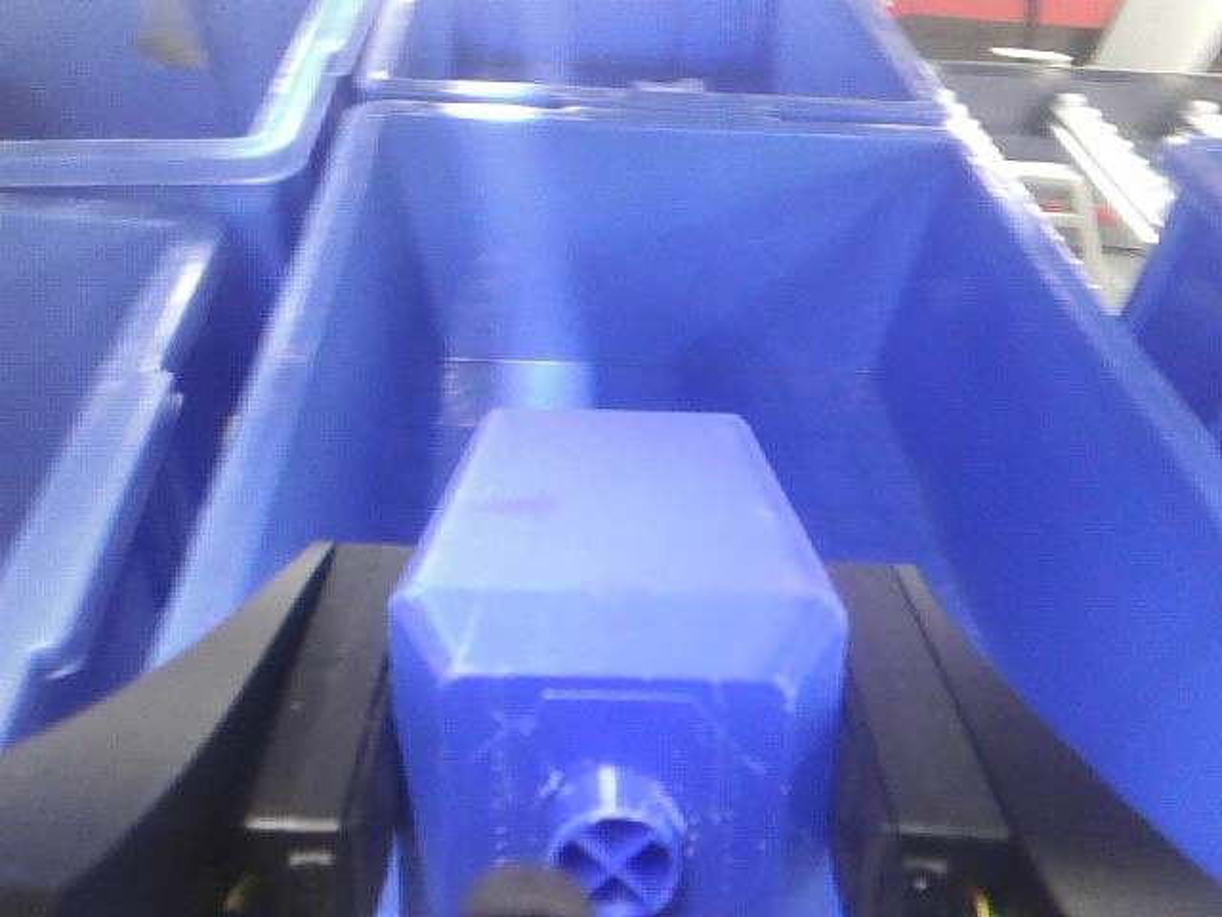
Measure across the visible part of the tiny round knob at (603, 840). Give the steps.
Physical size ≈ 1.1 cm
Edges: (553, 837), (682, 847)
Apparent size = √((682 − 553)² + (847 − 837)²) = 129 px
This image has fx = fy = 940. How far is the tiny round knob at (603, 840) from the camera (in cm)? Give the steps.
Distance = focal length × physical size ÷ apparent size = 940 × 1.1 ÷ 129 = 8.0 cm
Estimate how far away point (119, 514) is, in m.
0.308
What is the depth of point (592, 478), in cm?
11.5
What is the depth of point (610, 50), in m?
0.937
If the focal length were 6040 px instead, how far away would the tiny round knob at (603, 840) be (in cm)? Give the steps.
Distance = focal length × physical size ÷ apparent size = 6040 × 1.1 ÷ 129 = 51.5 cm
